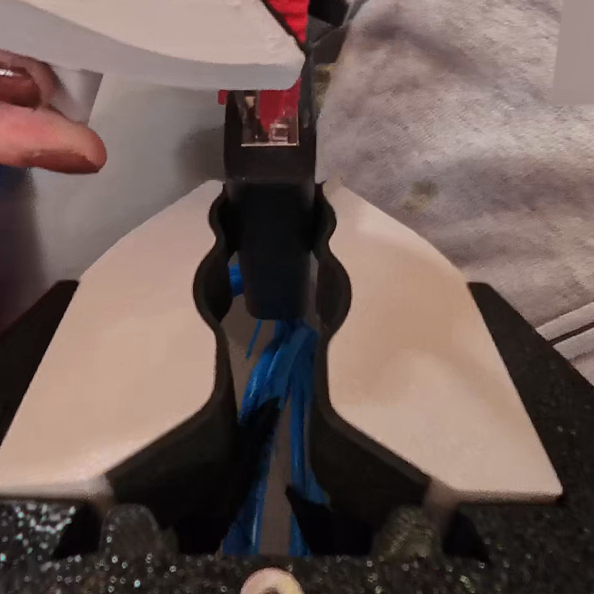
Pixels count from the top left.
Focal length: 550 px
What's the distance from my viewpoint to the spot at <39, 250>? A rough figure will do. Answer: Roughly 32 cm.
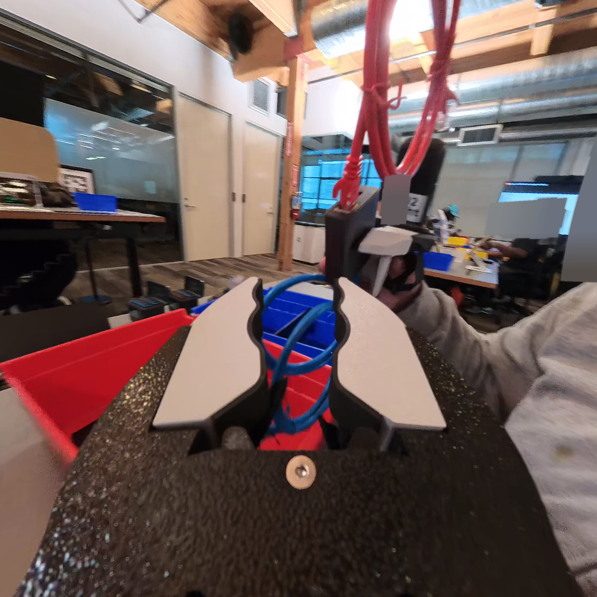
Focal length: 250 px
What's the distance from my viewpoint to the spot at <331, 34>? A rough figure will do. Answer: Roughly 242 cm.
